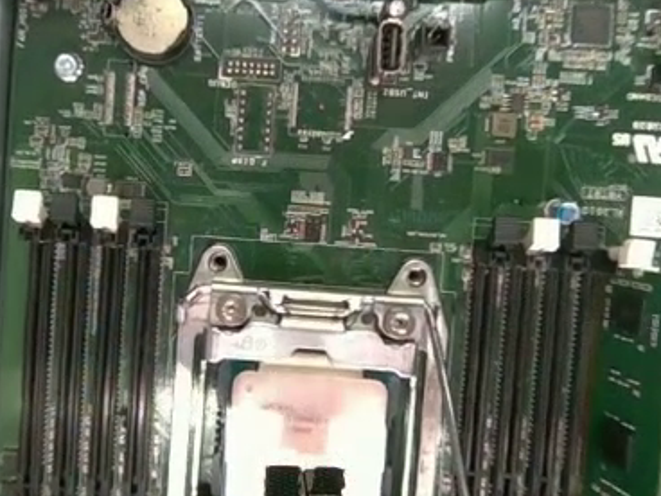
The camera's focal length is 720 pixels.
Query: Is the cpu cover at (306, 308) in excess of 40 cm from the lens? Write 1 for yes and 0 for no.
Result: 0
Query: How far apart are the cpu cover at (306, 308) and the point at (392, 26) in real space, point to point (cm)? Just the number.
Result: 7.9
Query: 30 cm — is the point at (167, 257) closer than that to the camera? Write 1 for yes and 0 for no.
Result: 1
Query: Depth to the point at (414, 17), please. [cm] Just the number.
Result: 20.0
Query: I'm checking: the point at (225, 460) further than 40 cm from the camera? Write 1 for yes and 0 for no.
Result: 0
